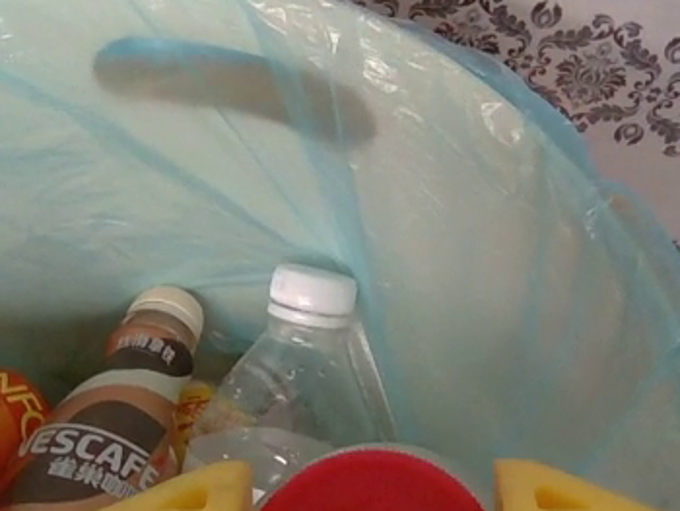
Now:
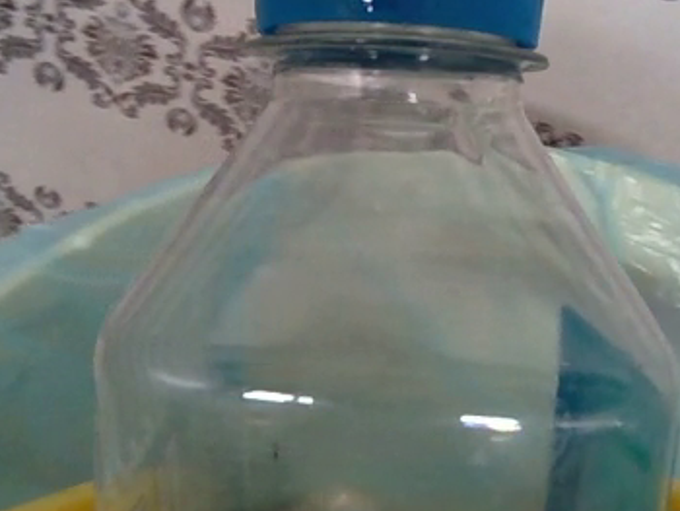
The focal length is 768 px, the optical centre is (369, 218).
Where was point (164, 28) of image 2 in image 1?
out of view
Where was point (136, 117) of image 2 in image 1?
out of view
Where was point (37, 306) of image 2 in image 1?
out of view
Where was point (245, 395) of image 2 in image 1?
out of view
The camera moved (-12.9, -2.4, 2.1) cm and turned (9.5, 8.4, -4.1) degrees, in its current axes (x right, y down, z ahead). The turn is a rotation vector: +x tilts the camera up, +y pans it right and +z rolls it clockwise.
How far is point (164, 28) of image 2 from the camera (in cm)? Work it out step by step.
In image 1: out of view, so can't triangulate
Estimated depth ≈ 30.4 cm
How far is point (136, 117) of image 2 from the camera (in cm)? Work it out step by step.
In image 1: out of view, so can't triangulate
Estimated depth ≈ 33.8 cm
